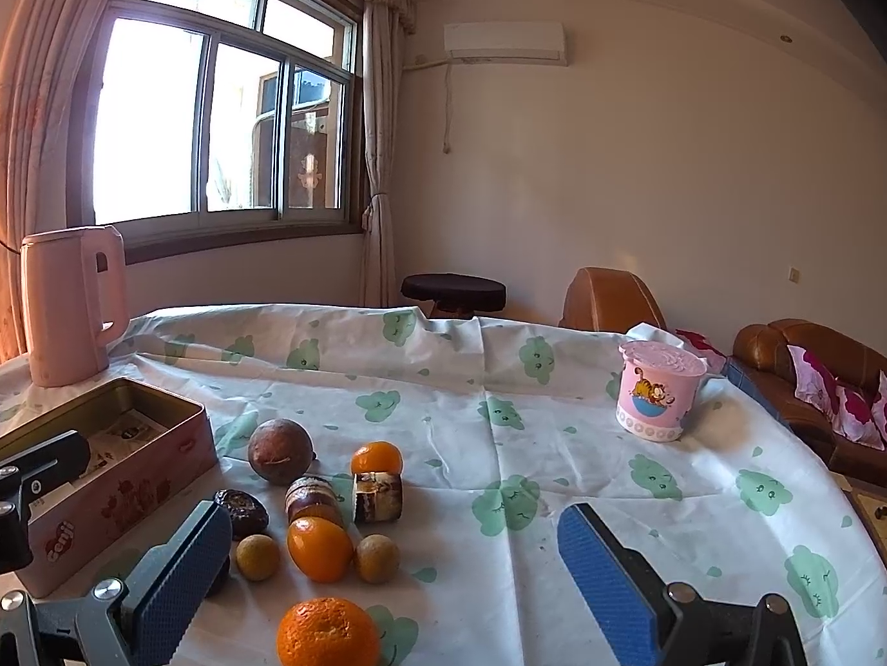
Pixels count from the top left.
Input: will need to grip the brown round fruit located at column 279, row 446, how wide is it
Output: 0.046 metres
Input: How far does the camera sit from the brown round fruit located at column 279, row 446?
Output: 0.262 metres
